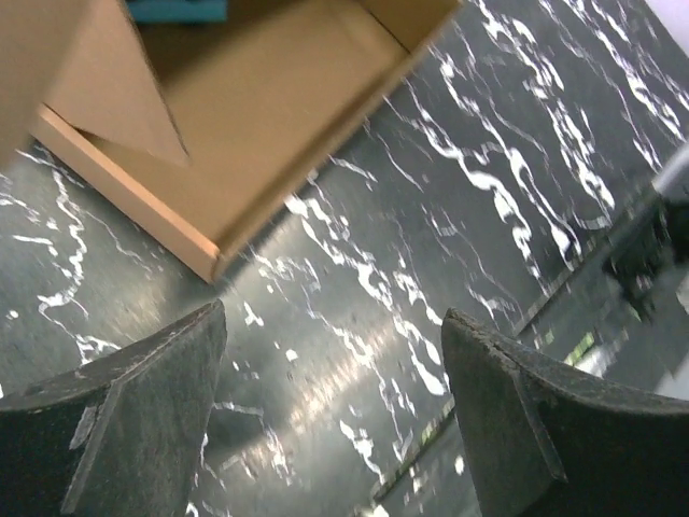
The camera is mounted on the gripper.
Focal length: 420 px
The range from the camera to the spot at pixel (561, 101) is 40 centimeters.
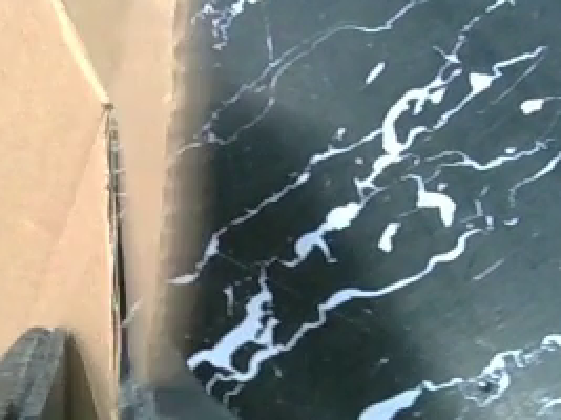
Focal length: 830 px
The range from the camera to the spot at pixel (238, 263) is 32 centimeters.
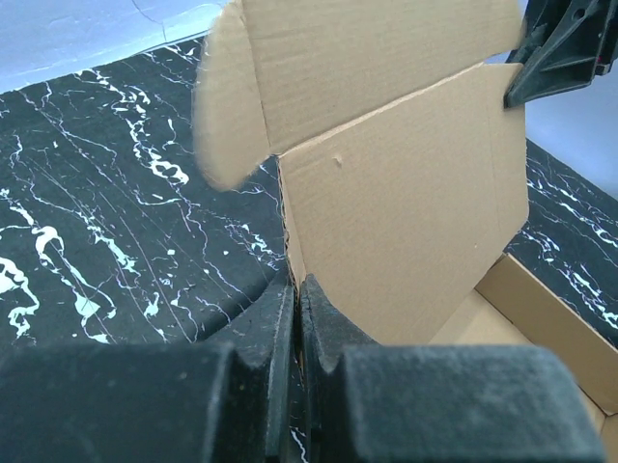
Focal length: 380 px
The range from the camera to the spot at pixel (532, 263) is 47 centimeters.
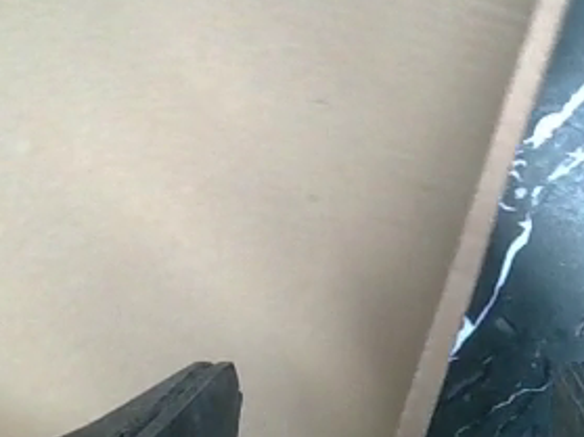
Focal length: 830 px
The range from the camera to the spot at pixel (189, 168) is 23 centimeters.
